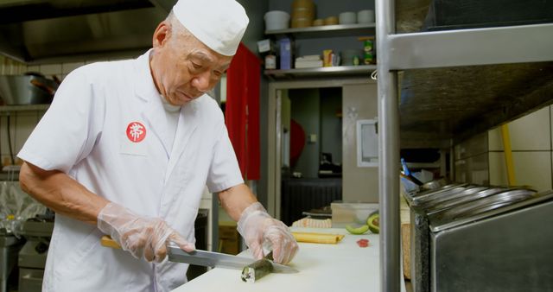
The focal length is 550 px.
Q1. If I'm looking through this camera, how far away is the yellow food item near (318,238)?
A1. roughly 1.367 metres

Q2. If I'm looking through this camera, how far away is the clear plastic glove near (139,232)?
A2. roughly 1.065 metres

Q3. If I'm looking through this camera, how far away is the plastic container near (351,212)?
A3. roughly 1.785 metres

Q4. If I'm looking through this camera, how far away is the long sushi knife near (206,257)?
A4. roughly 1.056 metres

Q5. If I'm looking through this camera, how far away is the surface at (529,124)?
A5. roughly 1.496 metres

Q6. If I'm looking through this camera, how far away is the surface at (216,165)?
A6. roughly 1.349 metres

